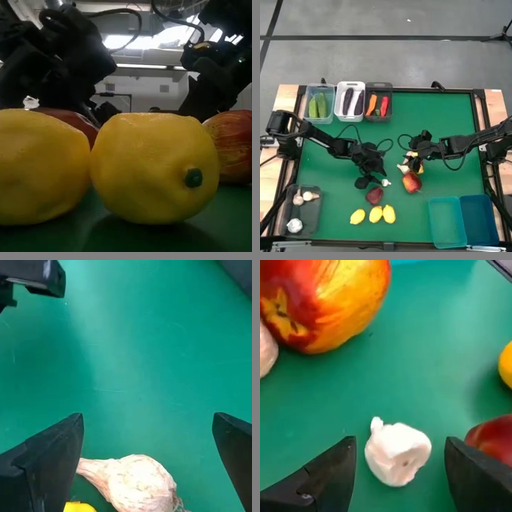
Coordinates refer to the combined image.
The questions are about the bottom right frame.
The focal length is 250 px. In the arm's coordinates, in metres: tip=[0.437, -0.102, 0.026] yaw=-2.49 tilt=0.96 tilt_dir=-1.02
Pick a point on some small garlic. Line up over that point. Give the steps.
Small garlic: pixel (396, 452)
Going straight down, the gripper lands at: (397, 455)
Error right in the image: about 0.000 m
Error up in the image: about 0.001 m
Image right, in the arm's axes = (cos(yaw), sin(yaw)) = (cos(-2.49), sin(-2.49)) = (-0.795, -0.606)
Image up, in the arm's axes = (-sin(yaw), cos(yaw)) = (0.606, -0.795)
Move = error right * image right + error up * image up = 0.000 * (-0.795, -0.606) + 0.001 * (0.606, -0.795) = (0.001, -0.001) m
New position = tip + move = (0.437, -0.102) + (0.001, -0.001) = (0.438, -0.103) m
Distance to move = sqrt(0.001^2 + (-0.001)^2) = 0.001 m
Lined up to begin with (within 0.02 m)? 0.001 < 0.02, so yes
